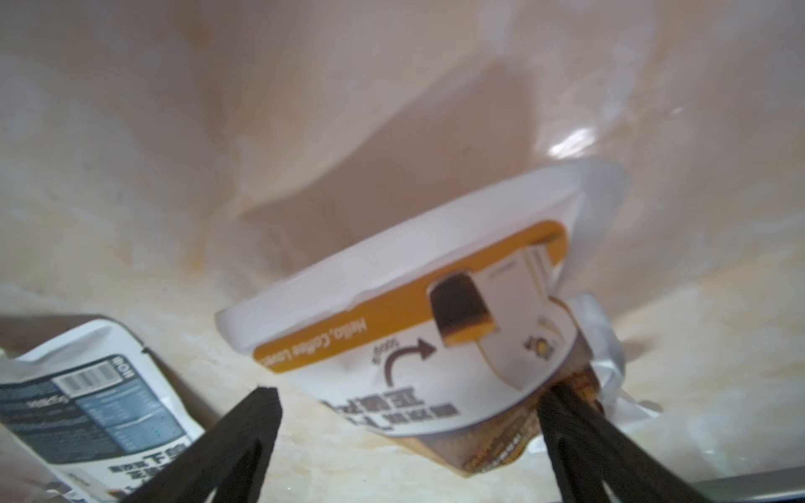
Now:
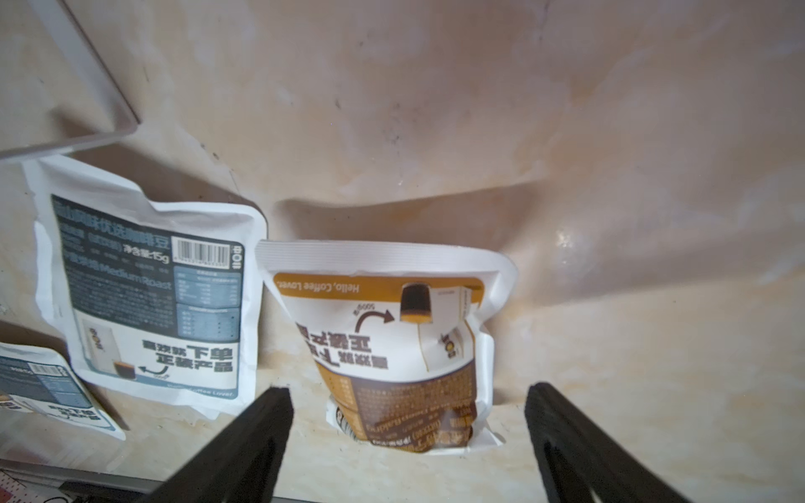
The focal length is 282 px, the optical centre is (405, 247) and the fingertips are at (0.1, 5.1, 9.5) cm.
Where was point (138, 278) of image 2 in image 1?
[59, 422]
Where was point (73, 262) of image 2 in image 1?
[14, 431]
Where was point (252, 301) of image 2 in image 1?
[169, 395]
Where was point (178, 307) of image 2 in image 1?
[108, 431]
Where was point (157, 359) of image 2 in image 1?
[131, 477]
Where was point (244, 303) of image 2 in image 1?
[163, 400]
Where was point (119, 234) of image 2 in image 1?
[15, 396]
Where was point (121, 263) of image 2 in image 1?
[38, 417]
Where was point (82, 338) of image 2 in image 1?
[71, 482]
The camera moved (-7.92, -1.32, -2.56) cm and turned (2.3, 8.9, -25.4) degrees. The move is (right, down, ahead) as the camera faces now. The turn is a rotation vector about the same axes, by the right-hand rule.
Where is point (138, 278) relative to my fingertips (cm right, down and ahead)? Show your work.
Same point in image 1: (59, 422)
Lens distortion: small
With the camera's turn undone = (59, 422) rotated by (-2.3, -8.9, 25.4) degrees = (-150, 261)
Parallax in x = -150 - 138 = -288 px
Pixels from centre = -150 - 405 = -555 px
Depth = (focal length · move right - pixels from centre · move ahead) / parallax = (282 · (-7.92) - (-555) · (-2.56)) / (-288) = (-2233.44 - 1420.8) / (-288) = -3654.24 / (-288) = 12.7 cm
Right of the camera = (x - centre x) · depth / focal length = (138 - 405) · 12.7 / 282 = -12.0 cm
Down from the camera = (y - centre y) · depth / focal length = (278 - 247) · 12.7 / 282 = 1.4 cm
Offset = (right, down, depth) - fingertips = (-12.0, 1.4, 12.7) - (0.1, 5.1, 9.5) = (-12.1, -3.7, 3.2) cm
Between the fingers? no
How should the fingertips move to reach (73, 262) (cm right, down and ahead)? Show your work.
Same point in image 1: (14, 431)
Lens distortion: small
With the camera's turn undone = (14, 431) rotated by (-2.3, -8.9, 25.4) degrees = (-228, 246)
Parallax in x = -228 - 73 = -301 px
Pixels from centre = -228 - 405 = -633 px
Depth = (focal length · move right - pixels from centre · move ahead) / parallax = (282 · (-7.92) - (-633) · (-2.56)) / (-301) = (-2233.44 - 1620.48) / (-301) = -3853.92 / (-301) = 12.8 cm
Right of the camera = (x - centre x) · depth / focal length = (73 - 405) · 12.8 / 282 = -15.1 cm
Down from the camera = (y - centre y) · depth / focal length = (262 - 247) · 12.8 / 282 = 0.7 cm
Offset = (right, down, depth) - fingertips = (-15.1, 0.7, 12.8) - (0.1, 5.1, 9.5) = (-15.2, -4.4, 3.3) cm
Between the fingers? no
